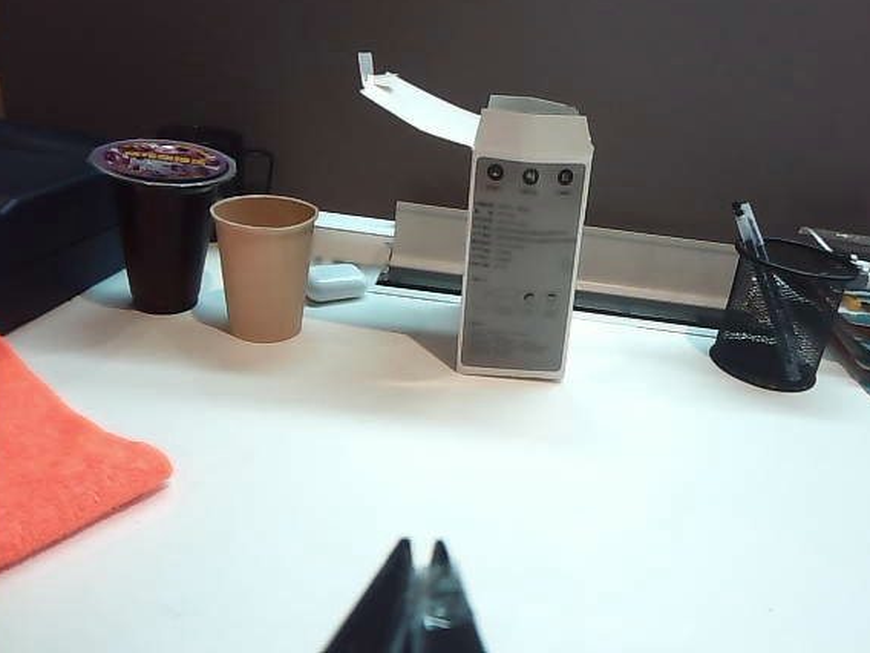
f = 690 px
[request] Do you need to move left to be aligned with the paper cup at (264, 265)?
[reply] yes
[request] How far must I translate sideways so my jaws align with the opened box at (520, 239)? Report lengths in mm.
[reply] right: 27 mm
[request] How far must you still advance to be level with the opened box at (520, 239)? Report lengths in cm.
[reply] 36 cm
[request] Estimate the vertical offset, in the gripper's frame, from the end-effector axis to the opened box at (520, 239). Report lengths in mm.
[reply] down: 119 mm
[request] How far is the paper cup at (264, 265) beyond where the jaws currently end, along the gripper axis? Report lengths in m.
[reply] 0.37 m
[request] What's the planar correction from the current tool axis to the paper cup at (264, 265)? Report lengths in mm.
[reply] left: 151 mm, then down: 143 mm
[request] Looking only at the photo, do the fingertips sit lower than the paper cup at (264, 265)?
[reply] yes
